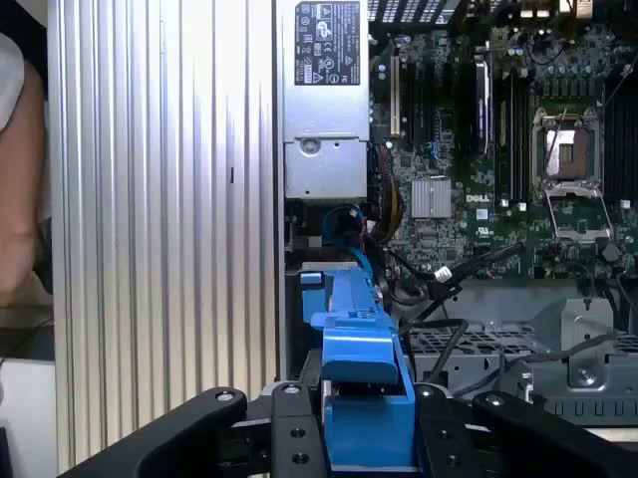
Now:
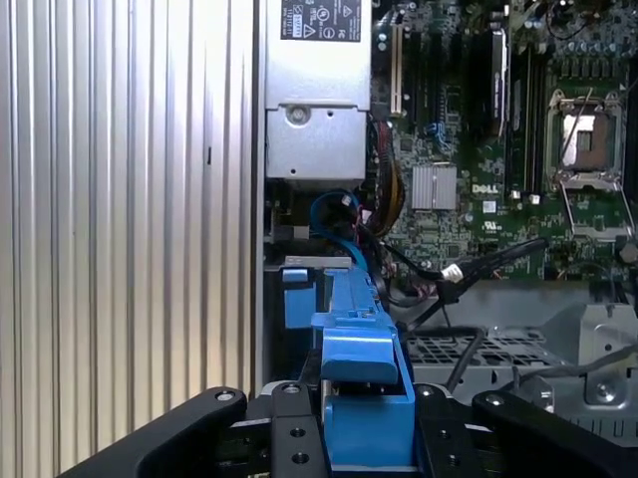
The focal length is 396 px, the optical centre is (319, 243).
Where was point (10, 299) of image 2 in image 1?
[62, 304]
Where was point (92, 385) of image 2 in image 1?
[133, 379]
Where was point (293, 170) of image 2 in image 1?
[307, 192]
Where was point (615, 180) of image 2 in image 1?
[595, 187]
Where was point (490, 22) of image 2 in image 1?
[475, 54]
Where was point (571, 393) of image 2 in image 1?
[556, 378]
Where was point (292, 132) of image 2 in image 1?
[306, 161]
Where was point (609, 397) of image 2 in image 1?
[590, 381]
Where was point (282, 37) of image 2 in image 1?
[296, 83]
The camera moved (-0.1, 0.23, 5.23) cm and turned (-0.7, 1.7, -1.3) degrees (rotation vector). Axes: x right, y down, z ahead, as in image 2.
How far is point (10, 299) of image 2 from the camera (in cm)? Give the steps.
In image 1: (62, 304)
Lens distortion: small
Corrected for the turn = (62, 304) rotated by (0.7, -1.7, 1.3) degrees = (44, 294)
Shift in x = 44 - 10 = 34 px
Pixels from centre = 44 - 319 = -275 px
Depth = (focal length * move right - pixels from centre * move ahead) / shift = (396 * (-0.1) - (-275) * 5.23) / 34 = (-39.6 - (-1438.25)) / 34 = 1398.65 / 34 = 41.1 cm
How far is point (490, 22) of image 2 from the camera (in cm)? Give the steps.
In image 1: (475, 54)
Lens distortion: small
Corrected for the turn = (475, 54) rotated by (0.7, -1.7, 1.3) degrees = (467, 54)
Shift in y = 54 - 22 = 32 px
Pixels from centre = 54 - 243 = -189 px
Depth = (focal length * move down - pixels from centre * move ahead) / shift = (396 * 0.23 - (-189) * 5.23) / 32 = (91.08 - (-988.47)) / 32 = 1079.55 / 32 = 33.7 cm
